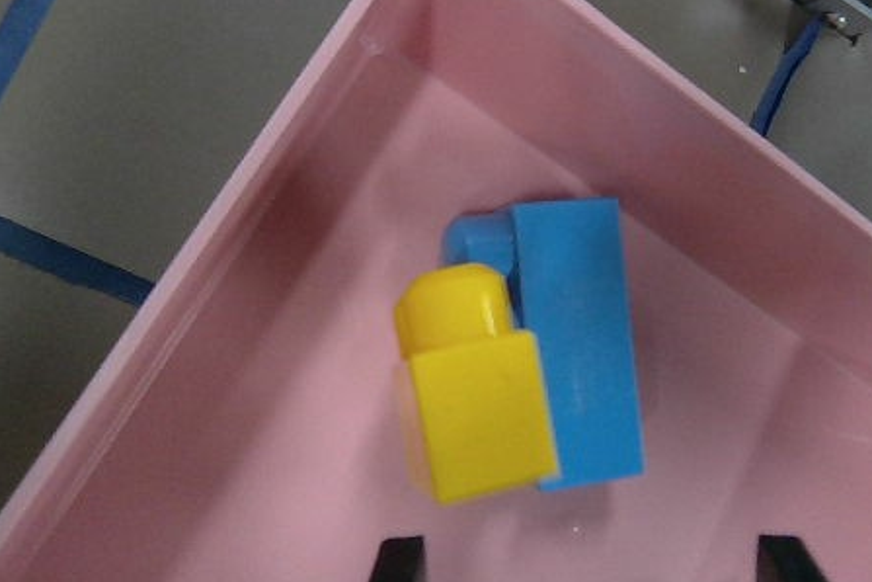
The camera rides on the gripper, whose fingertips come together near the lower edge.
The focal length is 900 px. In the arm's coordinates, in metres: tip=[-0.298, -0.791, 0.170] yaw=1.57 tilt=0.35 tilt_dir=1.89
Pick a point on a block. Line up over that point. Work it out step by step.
Block: pixel (475, 391)
Spot straight below the gripper: (459, 452)
Gap right in the image ≈ 0.005 m
Gap up in the image ≈ 0.017 m
Image right, in the arm's axes = (cos(yaw), sin(yaw)) = (cos(1.57), sin(1.57)) = (0.001, 1.000)
Image up, in the arm's axes = (-sin(yaw), cos(yaw)) = (-1.000, 0.001)
Move = gap right × image right + gap up × image up = 0.005 × (0.001, 1.000) + 0.017 × (-1.000, 0.001) = (-0.017, 0.005) m
New position = tip + move = (-0.298, -0.791) + (-0.017, 0.005) = (-0.315, -0.786) m
Distance to move = √((-0.017)² + 0.005²) = 0.018 m
Lined up already (within 0.02 m)? 0.018 < 0.02, so yes
